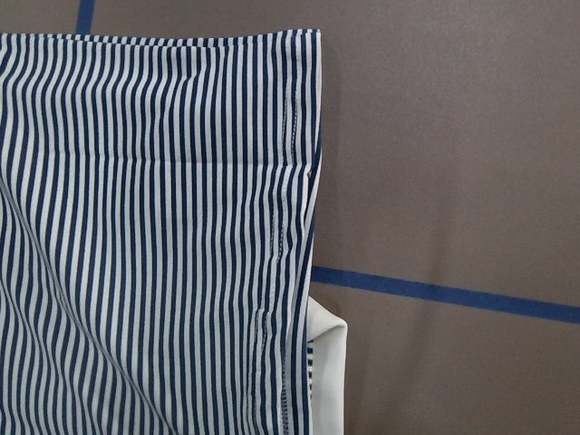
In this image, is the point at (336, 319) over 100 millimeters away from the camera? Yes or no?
Yes

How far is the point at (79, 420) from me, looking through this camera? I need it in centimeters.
24.6 centimeters

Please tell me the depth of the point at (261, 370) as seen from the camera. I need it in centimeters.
23.7 centimeters

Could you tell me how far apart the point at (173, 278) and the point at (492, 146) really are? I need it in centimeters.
20.7 centimeters

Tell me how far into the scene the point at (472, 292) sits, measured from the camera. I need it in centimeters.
24.8 centimeters

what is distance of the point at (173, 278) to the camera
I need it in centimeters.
25.1 centimeters

